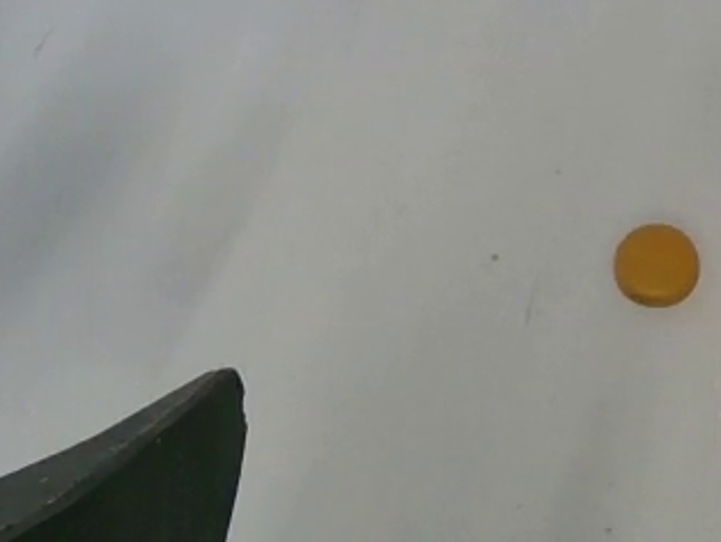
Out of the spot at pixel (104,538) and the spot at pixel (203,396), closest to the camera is the spot at pixel (104,538).
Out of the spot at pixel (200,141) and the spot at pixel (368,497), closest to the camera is the spot at pixel (368,497).
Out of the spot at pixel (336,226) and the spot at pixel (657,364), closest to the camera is the spot at pixel (657,364).
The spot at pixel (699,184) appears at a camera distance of 43 centimetres.
